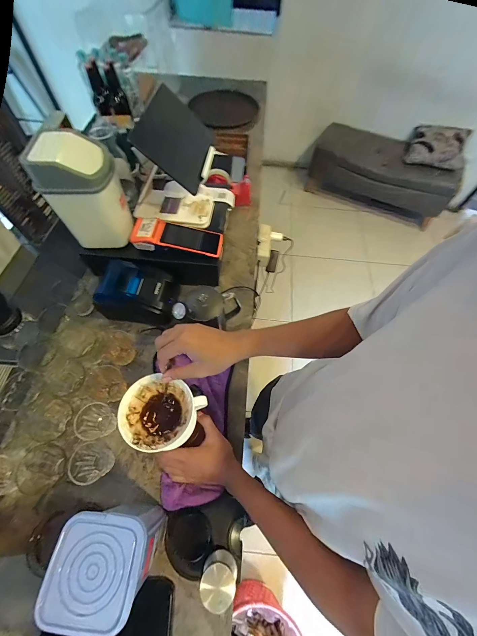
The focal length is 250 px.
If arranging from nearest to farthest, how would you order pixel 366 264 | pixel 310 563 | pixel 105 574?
1. pixel 105 574
2. pixel 310 563
3. pixel 366 264

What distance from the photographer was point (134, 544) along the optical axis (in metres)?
0.316

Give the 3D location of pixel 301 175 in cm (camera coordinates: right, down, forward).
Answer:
(52.9, -119.8, 213.4)

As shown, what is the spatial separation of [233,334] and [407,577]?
31.2cm

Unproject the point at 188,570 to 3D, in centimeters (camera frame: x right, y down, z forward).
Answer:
(-8.7, 43.4, 43.6)

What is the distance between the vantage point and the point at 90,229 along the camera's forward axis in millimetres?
596

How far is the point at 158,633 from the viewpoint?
0.400 m

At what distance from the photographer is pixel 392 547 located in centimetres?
19.0

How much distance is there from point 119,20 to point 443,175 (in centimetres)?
232.6

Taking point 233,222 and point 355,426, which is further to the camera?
point 233,222

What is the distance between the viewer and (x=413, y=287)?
0.936 feet

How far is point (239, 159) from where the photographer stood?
90.0 cm

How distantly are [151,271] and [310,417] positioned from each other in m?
0.522

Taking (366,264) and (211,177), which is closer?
(211,177)

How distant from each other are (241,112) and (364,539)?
132.7 centimetres

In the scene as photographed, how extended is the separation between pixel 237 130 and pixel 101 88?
531 mm

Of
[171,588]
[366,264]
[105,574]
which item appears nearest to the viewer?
[105,574]

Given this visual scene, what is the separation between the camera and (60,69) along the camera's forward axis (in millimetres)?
1185

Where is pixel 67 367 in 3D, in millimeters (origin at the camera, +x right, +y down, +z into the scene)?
(-384, 112, 571)

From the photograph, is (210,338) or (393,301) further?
(210,338)

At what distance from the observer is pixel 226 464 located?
0.448m

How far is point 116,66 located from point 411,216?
2.482m

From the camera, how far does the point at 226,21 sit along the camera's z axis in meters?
1.479
